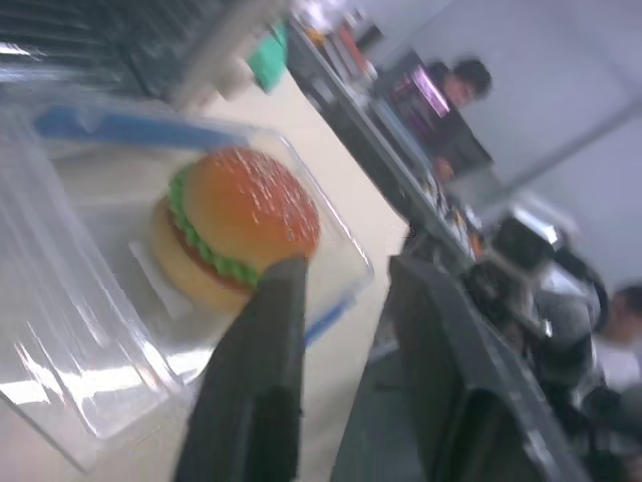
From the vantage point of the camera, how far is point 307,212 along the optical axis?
0.267 m

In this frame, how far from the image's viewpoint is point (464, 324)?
6.7 cm

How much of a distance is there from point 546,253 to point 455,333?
26.0cm

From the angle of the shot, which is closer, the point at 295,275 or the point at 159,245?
the point at 295,275

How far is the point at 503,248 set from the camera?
0.960 feet

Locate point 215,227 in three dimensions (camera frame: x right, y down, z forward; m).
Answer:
(-0.059, -0.008, 0.222)

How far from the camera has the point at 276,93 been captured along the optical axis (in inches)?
23.82

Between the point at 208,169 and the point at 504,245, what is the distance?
8.47 inches

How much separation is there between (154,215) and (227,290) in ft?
0.206

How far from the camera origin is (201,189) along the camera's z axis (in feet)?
0.733

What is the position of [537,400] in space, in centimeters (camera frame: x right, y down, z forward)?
(3.2, 2.4, 5.9)

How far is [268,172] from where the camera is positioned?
256mm

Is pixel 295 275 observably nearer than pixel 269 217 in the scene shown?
Yes

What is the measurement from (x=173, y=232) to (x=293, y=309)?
6.89 inches

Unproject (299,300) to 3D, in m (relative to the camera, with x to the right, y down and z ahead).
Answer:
(-0.004, 0.011, 0.077)

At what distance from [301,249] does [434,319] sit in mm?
178

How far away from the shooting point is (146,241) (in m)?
0.256

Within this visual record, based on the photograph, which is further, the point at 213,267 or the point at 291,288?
the point at 213,267

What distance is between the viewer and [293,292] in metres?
0.078

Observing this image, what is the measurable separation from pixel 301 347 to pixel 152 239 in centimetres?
19.2

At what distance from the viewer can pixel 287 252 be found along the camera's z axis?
0.237 metres
